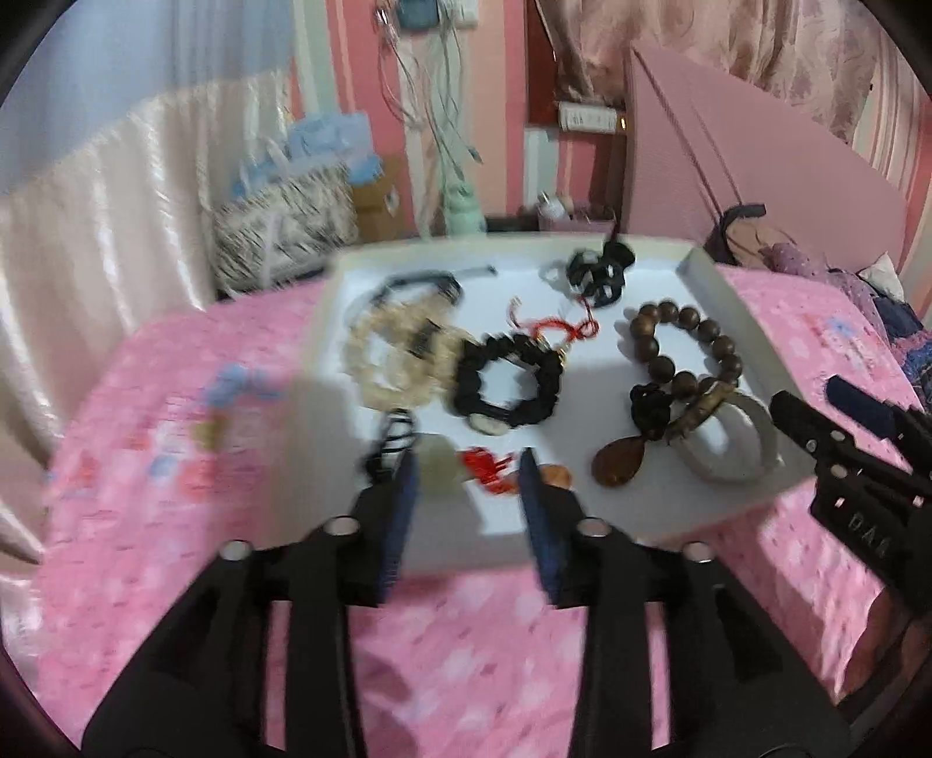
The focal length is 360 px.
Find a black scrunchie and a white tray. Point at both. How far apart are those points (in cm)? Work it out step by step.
Black scrunchie: at (473, 359), depth ~ 21.2 cm
White tray: at (470, 530), depth ~ 16.8 cm
Gap across the image ~ 8.6 cm
Depth gap = 21.2 - 16.8 = 4.4 cm
Total distance = sqrt(gap across the image**2 + depth gap**2) = sqrt(8.6**2 + 4.4**2) = 9.7 cm
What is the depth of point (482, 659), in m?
0.125
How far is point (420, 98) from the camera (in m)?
0.653
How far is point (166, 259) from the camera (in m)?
0.302
